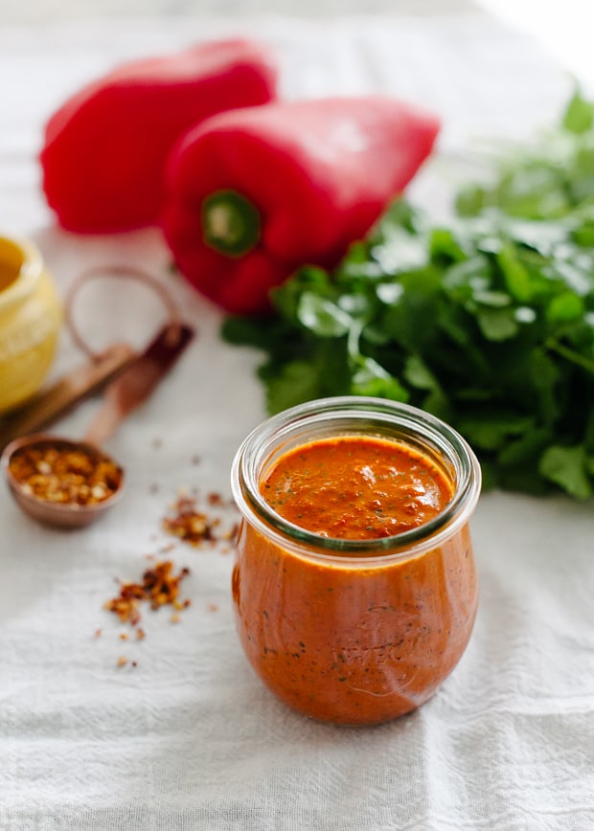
The length of the jar rim at <367, 416> is what in inches? Round it. Reply in plain English.
It's 3 inches long.
How wide is the red bell pepper at <285, 190>, so I know how far to open the claw in inches? Round it. Reply in plain English.
It's about 3 inches across.
What depth does the camera see the copper spoon handle at <138, 380> at in inches? Round it. Reply in plain English.
I'd say 21 inches.
